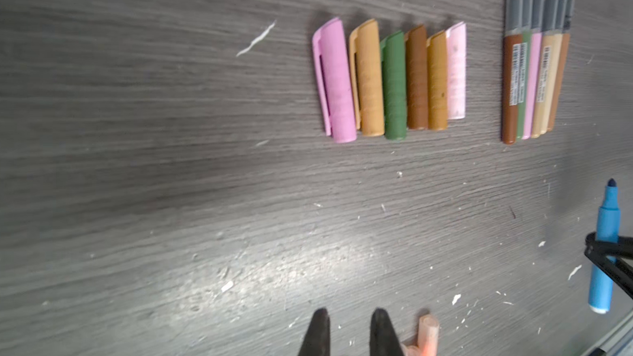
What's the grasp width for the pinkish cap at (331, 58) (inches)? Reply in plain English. The span of the pinkish cap at (331, 58) from edge to edge is 0.7 in.
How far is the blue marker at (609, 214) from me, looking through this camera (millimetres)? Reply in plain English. Seen from the camera, the blue marker at (609, 214) lies at a depth of 248 mm.
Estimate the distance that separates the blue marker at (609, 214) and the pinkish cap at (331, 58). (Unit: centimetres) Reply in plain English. Straight-line distance, the blue marker at (609, 214) to the pinkish cap at (331, 58): 28.5 cm.
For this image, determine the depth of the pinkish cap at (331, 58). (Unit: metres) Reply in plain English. The estimated depth of the pinkish cap at (331, 58) from the camera is 0.139 m.
